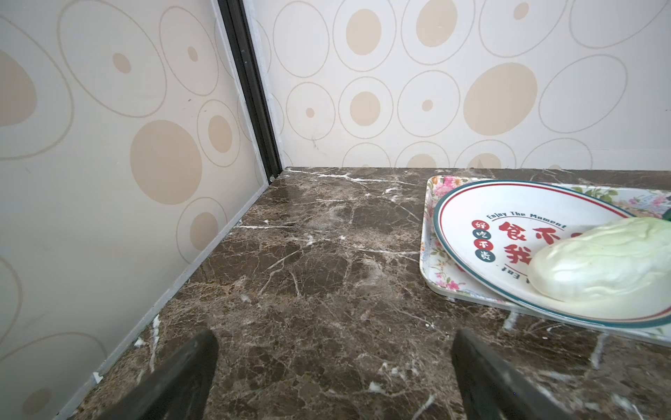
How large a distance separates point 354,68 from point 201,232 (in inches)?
14.58

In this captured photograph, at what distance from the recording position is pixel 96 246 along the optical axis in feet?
0.805

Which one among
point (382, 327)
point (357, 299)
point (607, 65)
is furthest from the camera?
point (607, 65)

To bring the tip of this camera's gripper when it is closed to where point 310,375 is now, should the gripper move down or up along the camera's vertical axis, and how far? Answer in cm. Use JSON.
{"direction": "down", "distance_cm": 7.1}

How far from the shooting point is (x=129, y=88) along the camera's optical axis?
10.66 inches

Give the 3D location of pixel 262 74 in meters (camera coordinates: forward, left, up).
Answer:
(0.461, 0.139, 0.250)

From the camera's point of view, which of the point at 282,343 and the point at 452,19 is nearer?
the point at 282,343

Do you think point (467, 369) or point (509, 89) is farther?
point (509, 89)

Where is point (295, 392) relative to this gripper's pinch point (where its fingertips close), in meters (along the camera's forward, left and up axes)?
(0.082, 0.028, -0.078)

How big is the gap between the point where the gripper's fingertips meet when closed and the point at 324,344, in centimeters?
12.3

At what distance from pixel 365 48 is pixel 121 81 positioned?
1.131 feet

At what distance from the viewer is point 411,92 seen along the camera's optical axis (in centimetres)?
41.6

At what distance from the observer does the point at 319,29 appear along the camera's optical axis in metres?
0.399

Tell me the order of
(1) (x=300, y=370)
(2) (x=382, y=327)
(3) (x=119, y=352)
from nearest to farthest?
(1) (x=300, y=370)
(2) (x=382, y=327)
(3) (x=119, y=352)

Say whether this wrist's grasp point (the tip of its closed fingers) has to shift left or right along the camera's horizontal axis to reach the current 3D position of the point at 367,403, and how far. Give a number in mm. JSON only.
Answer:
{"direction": "right", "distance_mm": 25}

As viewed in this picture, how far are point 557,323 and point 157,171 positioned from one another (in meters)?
0.451

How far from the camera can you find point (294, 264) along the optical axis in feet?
0.923

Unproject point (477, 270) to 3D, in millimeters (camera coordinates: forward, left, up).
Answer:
(216, -134, -52)

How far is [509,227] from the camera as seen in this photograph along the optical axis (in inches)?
10.76

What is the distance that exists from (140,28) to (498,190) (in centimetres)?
48.9

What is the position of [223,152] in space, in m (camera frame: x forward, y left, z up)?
(0.418, 0.196, 0.097)

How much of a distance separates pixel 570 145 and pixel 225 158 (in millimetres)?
600

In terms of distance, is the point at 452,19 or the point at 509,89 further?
the point at 509,89

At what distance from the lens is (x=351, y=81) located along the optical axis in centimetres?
42.9

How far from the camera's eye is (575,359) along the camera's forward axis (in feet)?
0.568

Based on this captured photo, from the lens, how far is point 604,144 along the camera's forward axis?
0.386 metres

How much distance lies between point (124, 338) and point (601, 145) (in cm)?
73.9
